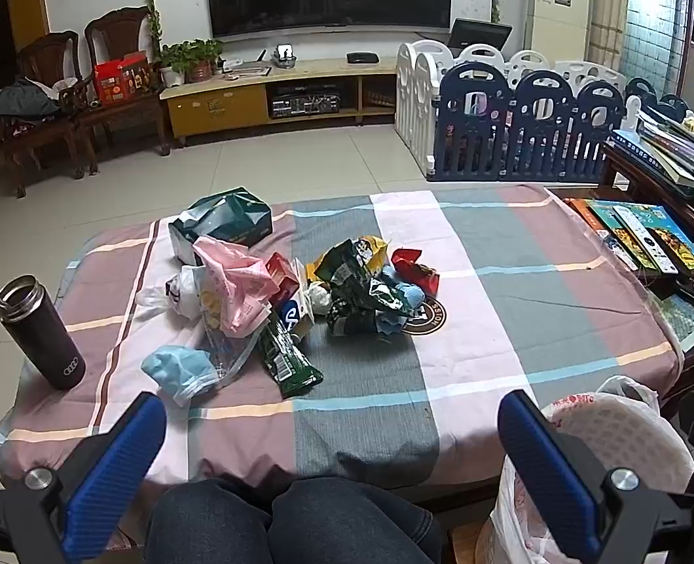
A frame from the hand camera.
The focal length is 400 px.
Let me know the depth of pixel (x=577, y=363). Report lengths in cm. 46.9cm
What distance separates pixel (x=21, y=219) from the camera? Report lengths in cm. 184.7cm
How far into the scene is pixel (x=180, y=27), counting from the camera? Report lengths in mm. 2172mm
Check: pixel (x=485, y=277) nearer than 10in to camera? no
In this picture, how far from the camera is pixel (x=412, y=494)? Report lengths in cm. 43.5cm
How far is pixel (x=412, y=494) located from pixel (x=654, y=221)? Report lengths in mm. 772mm
